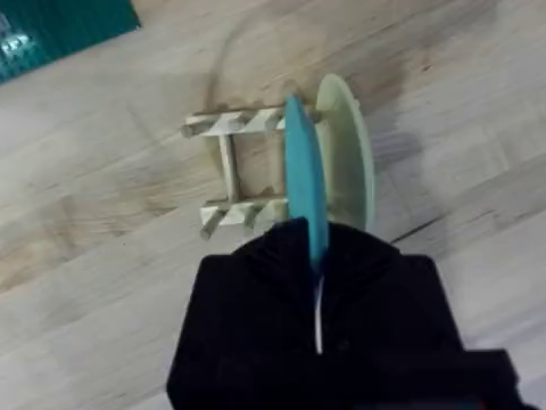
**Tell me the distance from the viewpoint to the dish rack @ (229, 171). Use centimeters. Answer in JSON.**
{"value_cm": 32}

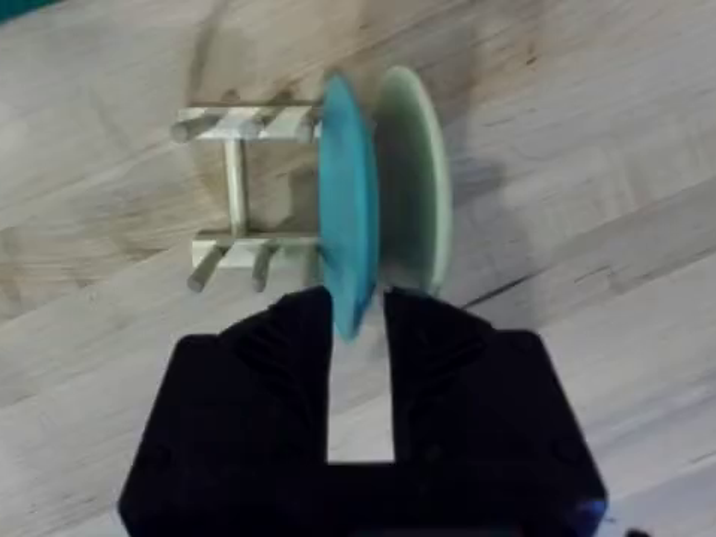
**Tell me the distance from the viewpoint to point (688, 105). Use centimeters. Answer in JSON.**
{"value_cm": 30}

